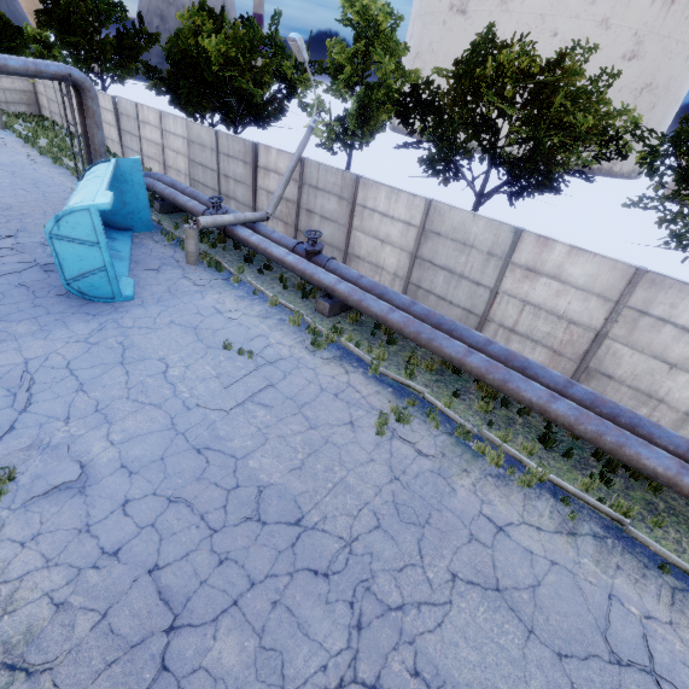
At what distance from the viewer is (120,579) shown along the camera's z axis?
5.37 m

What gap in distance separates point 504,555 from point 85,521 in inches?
268

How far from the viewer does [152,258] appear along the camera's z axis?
1358 centimetres

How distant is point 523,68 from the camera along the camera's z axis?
11.9 meters

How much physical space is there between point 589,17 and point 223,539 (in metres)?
81.6

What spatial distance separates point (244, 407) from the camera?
8.49 m

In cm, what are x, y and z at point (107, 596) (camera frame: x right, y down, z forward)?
(-318, 338, 521)

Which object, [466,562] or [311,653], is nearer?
[311,653]

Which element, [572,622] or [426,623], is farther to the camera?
[572,622]

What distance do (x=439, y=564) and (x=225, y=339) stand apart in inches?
286

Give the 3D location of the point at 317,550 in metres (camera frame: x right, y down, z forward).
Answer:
(-0.43, 3.26, 6.21)

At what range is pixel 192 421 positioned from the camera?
791 centimetres

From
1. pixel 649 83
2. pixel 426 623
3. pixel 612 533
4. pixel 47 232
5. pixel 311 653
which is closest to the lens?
pixel 311 653

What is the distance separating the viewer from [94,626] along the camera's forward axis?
4.93 meters

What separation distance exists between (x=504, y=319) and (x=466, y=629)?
8193 millimetres

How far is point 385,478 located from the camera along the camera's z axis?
7.57 metres

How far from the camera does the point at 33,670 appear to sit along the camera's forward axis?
451cm

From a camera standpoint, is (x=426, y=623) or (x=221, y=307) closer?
(x=426, y=623)

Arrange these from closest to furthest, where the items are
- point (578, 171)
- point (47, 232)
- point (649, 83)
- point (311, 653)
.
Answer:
point (311, 653) → point (47, 232) → point (578, 171) → point (649, 83)

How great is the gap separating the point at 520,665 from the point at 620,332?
7750 mm

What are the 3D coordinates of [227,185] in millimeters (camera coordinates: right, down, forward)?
(-5730, -7783, 18460)

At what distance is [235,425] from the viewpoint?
8.02 meters

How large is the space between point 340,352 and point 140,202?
10658 mm
